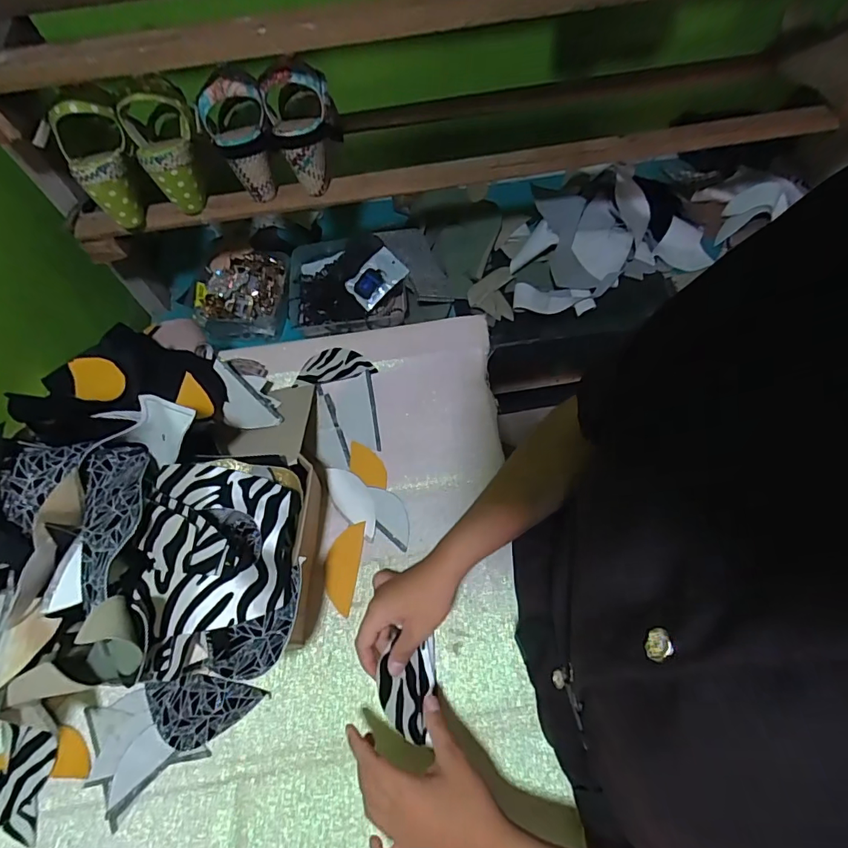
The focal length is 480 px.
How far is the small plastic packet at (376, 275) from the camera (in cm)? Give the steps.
Opposite edges: (355, 299), (397, 258)
True size parallel to the image plane ≈ 10.0 cm
Size in the image = √((397 - 355)² + (299 - 258)²) = 59 px
Depth = focal length × true size / size in the image = 480 × 10.0 / 59 = 81.4 cm
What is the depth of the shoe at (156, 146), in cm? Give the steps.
Opposite edges: (144, 91), (199, 213)
True size parallel to the image plane ≈ 17.0 cm
Size in the image = √((199 - 144)² + (213 - 91)²) = 134 px
Depth = focal length × true size / size in the image = 480 × 17.0 / 134 = 60.9 cm
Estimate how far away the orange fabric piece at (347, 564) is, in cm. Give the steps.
Opposite edges: (359, 523), (341, 615)
True size parallel to the image plane ≈ 10.9 cm
Size in the image = √((359 - 341)² + (615 - 523)²) = 94 px
Depth = focal length × true size / size in the image = 480 × 10.9 / 94 = 55.7 cm
